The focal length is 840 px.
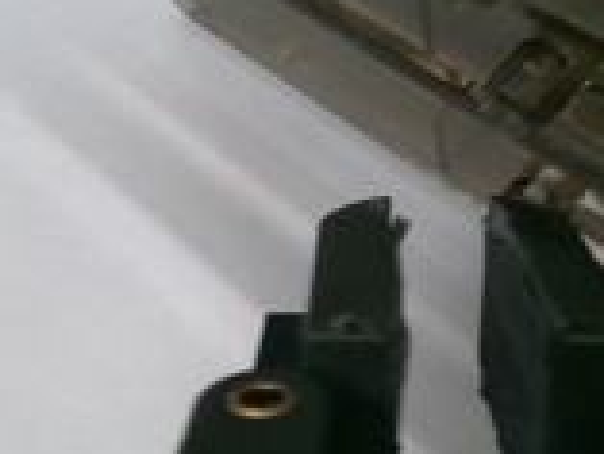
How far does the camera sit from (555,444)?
0.229ft

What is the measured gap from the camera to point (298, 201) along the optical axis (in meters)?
0.17

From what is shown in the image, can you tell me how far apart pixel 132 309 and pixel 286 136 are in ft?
0.16

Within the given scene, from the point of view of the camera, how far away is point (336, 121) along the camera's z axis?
18.1 cm

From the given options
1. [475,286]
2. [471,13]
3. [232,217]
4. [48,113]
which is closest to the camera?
[471,13]

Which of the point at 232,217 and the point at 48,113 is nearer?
the point at 232,217

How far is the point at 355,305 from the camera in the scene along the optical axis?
0.08 metres

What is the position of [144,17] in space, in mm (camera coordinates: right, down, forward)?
(-39, -52, 210)

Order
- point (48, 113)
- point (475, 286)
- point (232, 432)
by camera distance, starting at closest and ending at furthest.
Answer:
1. point (232, 432)
2. point (475, 286)
3. point (48, 113)

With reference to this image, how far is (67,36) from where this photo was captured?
0.21m

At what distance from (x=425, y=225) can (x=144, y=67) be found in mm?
82

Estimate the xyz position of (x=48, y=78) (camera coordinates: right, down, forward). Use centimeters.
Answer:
(-6.2, -3.6, 20.8)

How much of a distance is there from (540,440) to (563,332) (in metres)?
0.01

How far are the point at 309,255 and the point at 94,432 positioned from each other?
0.174ft

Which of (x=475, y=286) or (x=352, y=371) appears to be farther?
(x=475, y=286)

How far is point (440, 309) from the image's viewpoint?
0.15 m

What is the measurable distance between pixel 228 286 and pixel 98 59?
0.07 m

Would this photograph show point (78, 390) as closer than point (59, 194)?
Yes

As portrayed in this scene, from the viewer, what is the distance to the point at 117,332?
17.0 cm

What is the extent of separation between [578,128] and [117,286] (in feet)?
0.35

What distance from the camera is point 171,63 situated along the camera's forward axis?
0.658 ft

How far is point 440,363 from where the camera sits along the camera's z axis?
0.15 metres

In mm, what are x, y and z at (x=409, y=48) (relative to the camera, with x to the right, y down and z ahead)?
(18, -29, 136)
